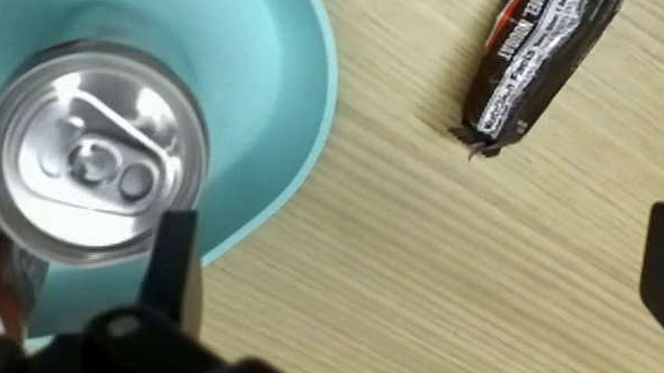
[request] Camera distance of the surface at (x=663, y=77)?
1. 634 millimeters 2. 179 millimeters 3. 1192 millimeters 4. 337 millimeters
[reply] 4. 337 millimeters
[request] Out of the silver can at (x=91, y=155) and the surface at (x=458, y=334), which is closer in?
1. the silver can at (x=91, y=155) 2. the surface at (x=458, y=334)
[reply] 1. the silver can at (x=91, y=155)
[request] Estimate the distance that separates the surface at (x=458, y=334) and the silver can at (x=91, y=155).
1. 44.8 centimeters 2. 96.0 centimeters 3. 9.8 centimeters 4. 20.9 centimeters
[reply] 4. 20.9 centimeters
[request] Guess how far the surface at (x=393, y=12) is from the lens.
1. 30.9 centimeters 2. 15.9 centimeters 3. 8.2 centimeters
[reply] 1. 30.9 centimeters
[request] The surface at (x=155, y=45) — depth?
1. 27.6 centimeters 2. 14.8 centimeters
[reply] 1. 27.6 centimeters
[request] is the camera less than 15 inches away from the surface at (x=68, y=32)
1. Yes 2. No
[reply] 1. Yes
